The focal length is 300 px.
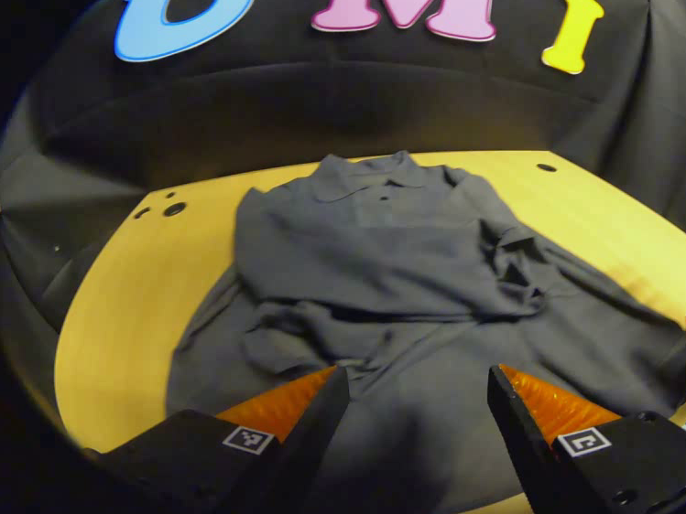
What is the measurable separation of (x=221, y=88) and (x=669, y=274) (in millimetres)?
865

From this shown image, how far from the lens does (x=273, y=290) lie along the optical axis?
255 millimetres

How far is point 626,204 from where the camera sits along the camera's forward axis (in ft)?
1.324

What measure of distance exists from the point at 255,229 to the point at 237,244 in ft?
0.099

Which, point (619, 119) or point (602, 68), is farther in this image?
point (619, 119)

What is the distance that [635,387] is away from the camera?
12.8cm

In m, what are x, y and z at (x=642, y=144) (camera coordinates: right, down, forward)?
(0.794, -0.354, 0.423)

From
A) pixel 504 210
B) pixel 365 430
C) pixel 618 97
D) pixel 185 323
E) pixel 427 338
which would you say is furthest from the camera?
pixel 618 97

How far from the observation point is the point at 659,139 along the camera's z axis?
1.175 feet

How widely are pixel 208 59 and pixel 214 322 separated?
1.607 feet

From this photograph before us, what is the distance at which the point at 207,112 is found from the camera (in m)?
0.470

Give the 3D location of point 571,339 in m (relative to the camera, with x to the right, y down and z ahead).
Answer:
(0.195, 0.090, 0.191)

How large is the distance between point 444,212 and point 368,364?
0.281 metres

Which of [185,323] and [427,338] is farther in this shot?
[185,323]

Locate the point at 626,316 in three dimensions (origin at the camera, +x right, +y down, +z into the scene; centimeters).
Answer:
(28.2, 8.0, 18.9)

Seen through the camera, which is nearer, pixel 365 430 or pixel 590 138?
pixel 365 430

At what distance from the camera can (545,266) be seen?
0.253m

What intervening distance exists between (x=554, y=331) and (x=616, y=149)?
82.6 centimetres

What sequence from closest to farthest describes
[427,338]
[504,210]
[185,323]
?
[427,338] → [185,323] → [504,210]

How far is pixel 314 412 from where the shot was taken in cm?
9.4

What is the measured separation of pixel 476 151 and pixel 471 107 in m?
0.147

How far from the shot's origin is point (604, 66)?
1.258 ft

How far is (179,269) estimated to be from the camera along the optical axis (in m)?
0.358
